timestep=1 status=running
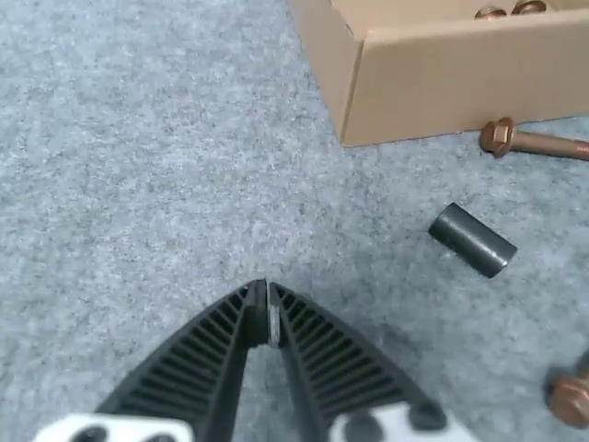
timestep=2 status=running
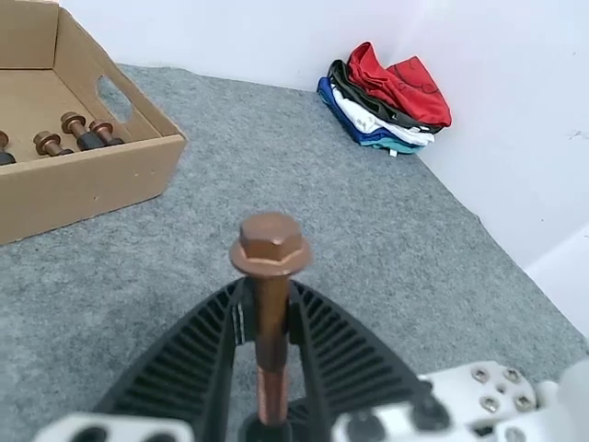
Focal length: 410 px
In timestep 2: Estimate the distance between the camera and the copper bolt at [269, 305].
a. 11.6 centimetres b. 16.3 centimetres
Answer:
a
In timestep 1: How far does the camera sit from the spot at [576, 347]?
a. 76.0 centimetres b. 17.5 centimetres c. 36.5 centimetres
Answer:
b
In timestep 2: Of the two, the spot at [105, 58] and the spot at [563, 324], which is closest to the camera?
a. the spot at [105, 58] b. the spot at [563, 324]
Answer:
a
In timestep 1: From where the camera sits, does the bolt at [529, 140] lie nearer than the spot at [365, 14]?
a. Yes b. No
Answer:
a
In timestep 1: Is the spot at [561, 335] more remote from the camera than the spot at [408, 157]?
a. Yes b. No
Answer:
b
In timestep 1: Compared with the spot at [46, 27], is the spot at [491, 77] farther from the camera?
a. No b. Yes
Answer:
a
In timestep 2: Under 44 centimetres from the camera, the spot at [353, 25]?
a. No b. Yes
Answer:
a
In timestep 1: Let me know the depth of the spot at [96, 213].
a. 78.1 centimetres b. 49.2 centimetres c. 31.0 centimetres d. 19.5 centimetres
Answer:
d
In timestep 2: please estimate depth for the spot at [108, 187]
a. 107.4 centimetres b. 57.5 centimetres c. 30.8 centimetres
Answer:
c
